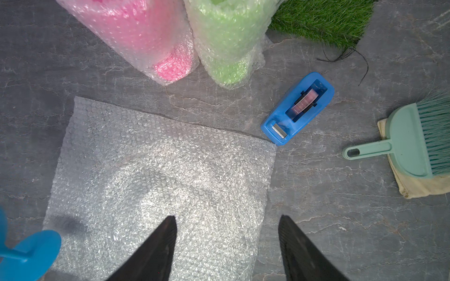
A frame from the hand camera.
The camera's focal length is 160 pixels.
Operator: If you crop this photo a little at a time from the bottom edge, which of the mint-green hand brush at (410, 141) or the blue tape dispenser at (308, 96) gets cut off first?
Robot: The mint-green hand brush.
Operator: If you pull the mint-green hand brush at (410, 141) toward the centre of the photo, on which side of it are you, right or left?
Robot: Left.
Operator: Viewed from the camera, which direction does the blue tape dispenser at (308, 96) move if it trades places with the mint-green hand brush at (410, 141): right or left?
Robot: Right.
